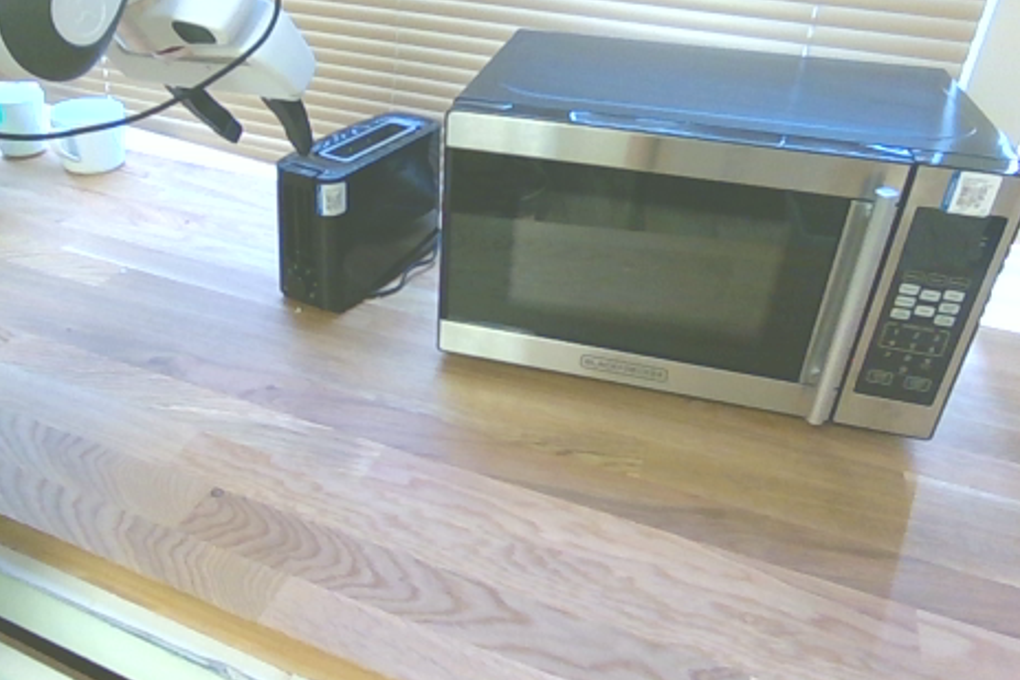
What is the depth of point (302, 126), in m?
0.762
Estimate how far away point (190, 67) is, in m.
0.707
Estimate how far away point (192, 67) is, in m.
0.705
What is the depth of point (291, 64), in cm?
65.8
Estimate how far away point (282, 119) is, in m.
0.745
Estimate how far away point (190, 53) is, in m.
0.692
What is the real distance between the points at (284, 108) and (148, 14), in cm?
14.2
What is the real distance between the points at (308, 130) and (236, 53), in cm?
12.5
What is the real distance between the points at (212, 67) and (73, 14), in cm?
17.2
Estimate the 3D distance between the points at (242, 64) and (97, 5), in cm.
14.5
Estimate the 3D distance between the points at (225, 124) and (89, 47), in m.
0.271
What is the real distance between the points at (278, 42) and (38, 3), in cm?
18.1
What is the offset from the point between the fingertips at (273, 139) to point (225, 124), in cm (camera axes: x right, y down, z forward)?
-4.5, -1.4, -0.1
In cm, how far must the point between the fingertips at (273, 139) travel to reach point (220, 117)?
5.2
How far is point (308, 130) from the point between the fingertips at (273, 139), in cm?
5.3
